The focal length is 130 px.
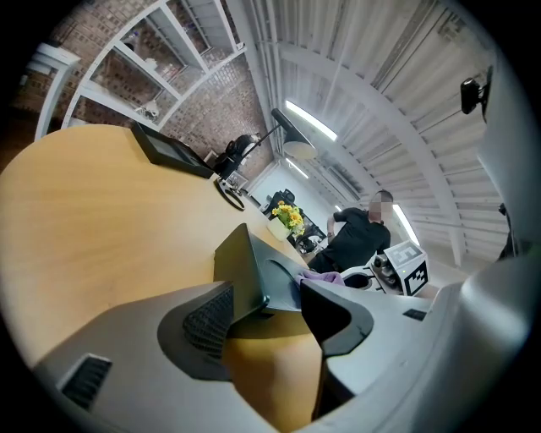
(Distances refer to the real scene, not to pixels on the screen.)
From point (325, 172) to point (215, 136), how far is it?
11.126ft

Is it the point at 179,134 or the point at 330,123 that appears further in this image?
the point at 330,123

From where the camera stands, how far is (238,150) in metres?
2.239

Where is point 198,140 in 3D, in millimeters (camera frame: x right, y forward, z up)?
(-1497, 2235, 1553)

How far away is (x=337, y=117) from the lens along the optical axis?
206.5 cm

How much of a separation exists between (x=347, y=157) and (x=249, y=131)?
2.727 metres

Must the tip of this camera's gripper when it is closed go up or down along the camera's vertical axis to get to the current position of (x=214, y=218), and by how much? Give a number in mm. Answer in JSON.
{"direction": "up", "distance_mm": 45}

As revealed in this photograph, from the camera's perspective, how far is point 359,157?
258.7 cm

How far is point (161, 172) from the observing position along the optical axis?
0.873ft

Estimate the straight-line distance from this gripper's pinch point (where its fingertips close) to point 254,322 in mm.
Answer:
59

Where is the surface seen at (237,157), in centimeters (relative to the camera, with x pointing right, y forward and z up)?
(-62.8, 232.2, 112.1)

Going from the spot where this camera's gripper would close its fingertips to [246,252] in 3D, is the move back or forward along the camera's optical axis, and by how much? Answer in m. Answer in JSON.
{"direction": "forward", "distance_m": 0.043}

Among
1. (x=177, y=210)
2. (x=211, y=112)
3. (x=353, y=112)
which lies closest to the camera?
(x=177, y=210)

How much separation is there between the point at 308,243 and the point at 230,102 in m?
4.419

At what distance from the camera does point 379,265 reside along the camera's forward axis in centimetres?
19.7

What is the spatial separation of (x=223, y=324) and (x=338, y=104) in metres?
3.028

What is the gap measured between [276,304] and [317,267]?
1.015 meters

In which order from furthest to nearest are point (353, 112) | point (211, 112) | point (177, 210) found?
point (211, 112)
point (353, 112)
point (177, 210)

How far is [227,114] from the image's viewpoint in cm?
228.1

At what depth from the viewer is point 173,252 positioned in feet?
0.489

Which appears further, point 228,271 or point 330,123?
point 330,123

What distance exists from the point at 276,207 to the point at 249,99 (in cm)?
259.5

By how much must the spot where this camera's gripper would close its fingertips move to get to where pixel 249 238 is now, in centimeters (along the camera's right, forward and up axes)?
(-3.6, 6.2, 2.2)

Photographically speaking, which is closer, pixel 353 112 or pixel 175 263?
pixel 175 263

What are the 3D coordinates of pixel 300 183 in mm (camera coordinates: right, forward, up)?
(1228, 5066, 1288)

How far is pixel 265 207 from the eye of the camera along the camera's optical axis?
272.7 cm

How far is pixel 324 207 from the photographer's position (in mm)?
4835
